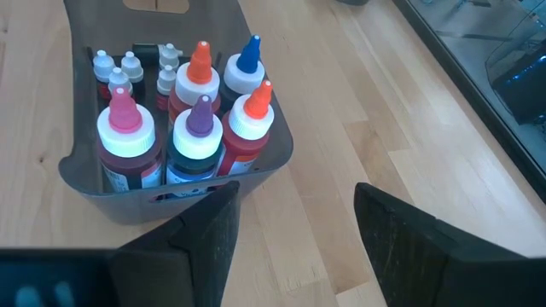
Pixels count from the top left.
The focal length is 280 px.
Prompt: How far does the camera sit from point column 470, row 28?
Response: 187.4 cm

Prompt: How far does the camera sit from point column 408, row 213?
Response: 7.9 cm

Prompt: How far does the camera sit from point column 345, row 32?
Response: 47.0 cm

